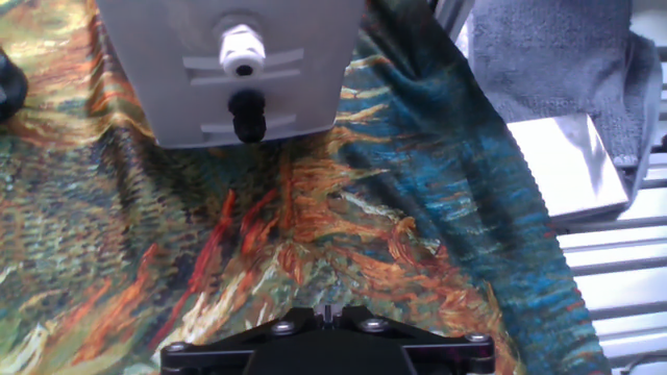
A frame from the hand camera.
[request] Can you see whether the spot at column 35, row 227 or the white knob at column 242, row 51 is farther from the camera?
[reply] The spot at column 35, row 227 lies farther out.
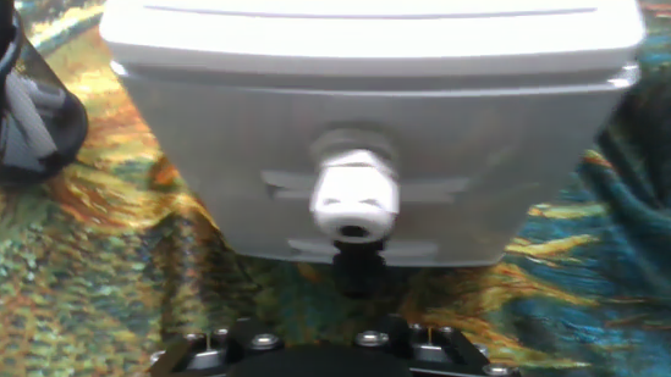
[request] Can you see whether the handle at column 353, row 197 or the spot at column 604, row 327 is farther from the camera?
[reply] The spot at column 604, row 327 lies farther out.
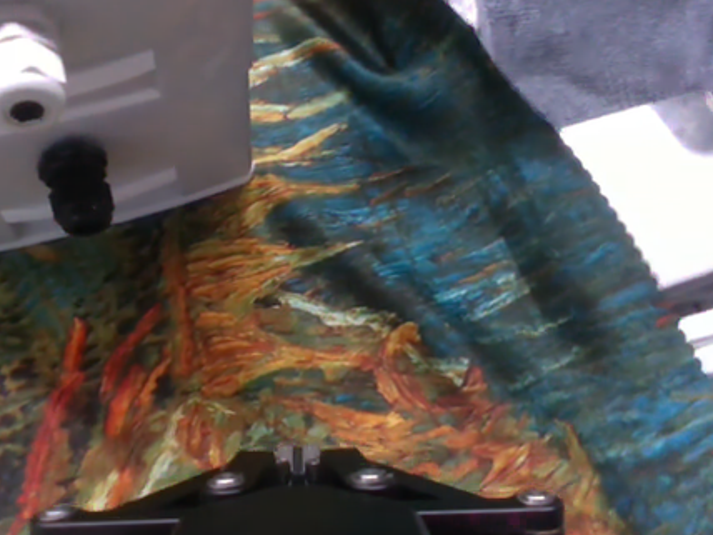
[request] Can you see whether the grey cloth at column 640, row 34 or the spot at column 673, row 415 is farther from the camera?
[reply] The grey cloth at column 640, row 34 lies farther out.
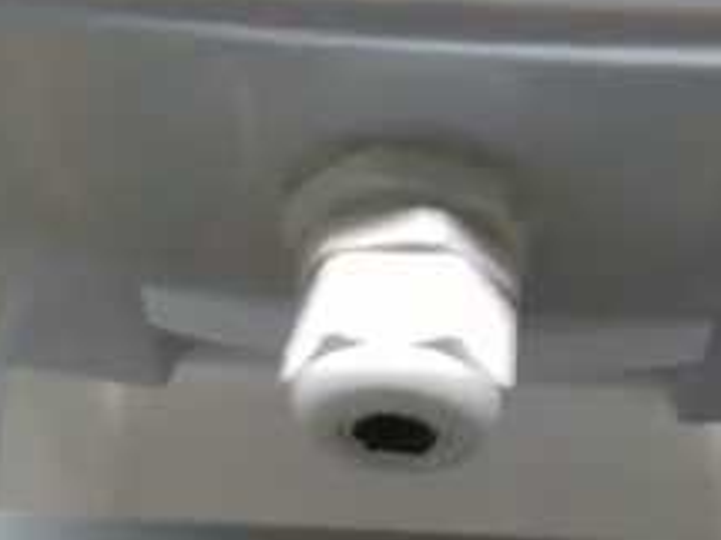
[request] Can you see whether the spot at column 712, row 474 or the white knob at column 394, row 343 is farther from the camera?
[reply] The spot at column 712, row 474 lies farther out.
